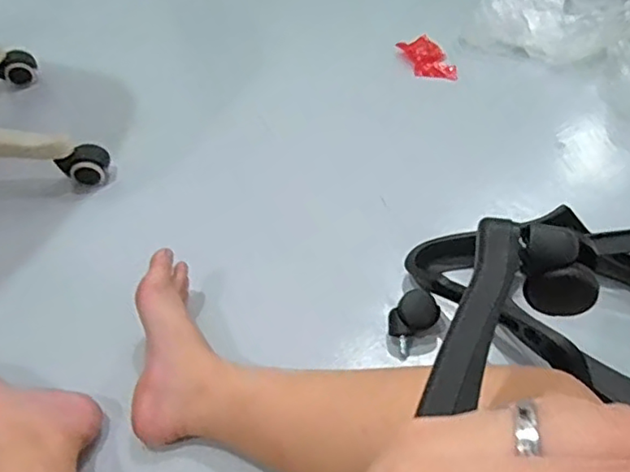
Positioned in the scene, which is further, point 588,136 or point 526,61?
point 526,61

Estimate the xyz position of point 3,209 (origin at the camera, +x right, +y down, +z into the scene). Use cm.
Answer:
(-41.6, -3.6, 87.2)

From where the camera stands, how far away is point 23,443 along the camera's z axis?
22.97 inches

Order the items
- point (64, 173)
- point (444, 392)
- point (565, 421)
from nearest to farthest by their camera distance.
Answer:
point (565, 421), point (444, 392), point (64, 173)

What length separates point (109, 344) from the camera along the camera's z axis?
95.8cm

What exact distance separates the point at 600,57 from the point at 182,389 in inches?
37.25

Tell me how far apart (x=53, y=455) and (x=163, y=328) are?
0.153 m

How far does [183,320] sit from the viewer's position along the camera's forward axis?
671mm

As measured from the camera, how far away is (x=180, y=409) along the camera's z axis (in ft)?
2.025

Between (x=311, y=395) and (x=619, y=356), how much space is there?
377 mm

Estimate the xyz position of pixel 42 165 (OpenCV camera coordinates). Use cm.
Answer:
(-38.6, -10.1, 92.0)

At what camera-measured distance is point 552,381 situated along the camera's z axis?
18.38 inches

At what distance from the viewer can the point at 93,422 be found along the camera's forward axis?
64.6cm

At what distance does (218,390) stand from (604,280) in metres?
0.492

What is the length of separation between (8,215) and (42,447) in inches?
15.69

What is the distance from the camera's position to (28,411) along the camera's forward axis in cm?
61.3

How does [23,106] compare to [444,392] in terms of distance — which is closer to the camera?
[444,392]

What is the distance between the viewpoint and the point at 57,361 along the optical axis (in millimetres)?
901

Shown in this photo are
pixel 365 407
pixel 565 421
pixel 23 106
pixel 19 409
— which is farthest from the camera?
pixel 23 106

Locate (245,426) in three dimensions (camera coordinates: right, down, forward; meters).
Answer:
(-0.065, 0.184, 0.585)

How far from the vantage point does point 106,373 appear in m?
0.942

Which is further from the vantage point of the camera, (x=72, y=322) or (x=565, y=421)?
(x=72, y=322)

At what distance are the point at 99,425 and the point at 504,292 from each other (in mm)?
481
